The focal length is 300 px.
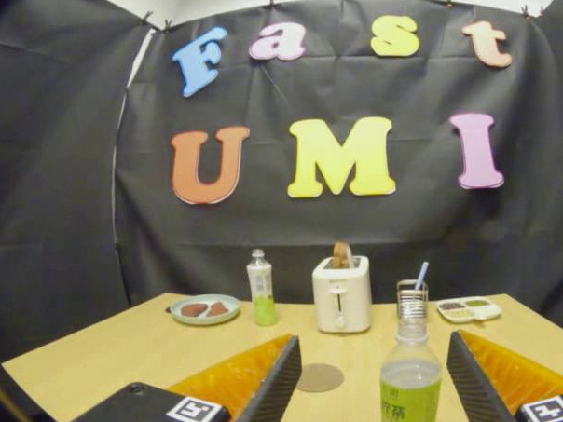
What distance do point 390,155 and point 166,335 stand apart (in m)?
0.872

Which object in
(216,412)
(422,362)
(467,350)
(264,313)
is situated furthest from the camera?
(264,313)

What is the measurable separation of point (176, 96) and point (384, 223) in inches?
39.35

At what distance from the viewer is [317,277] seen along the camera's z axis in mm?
643

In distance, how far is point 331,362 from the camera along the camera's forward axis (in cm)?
47.6

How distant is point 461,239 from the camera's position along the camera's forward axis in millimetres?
796

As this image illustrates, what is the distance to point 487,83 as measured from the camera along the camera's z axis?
0.813 meters

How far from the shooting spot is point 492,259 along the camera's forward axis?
760mm

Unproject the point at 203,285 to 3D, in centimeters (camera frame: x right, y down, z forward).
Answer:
(-28.9, 28.9, 100.9)

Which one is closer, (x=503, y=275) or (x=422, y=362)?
(x=422, y=362)

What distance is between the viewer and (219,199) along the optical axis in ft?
3.333

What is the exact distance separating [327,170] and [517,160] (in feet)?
2.133

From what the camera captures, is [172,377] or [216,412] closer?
[216,412]

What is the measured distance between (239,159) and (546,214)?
1062 mm

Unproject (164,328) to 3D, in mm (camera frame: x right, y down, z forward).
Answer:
(-323, 323, 666)

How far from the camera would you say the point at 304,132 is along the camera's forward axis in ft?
3.195

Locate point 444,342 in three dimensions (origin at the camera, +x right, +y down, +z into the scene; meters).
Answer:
(0.305, 0.309, 0.482)

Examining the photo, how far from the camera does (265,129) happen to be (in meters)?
0.999

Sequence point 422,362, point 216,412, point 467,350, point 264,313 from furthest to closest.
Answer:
point 264,313 → point 422,362 → point 467,350 → point 216,412

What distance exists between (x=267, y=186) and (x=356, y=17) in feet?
2.888

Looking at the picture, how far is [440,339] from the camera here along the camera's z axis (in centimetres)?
49.9

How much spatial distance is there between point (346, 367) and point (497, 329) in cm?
34.7

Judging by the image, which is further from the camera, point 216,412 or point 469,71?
point 469,71
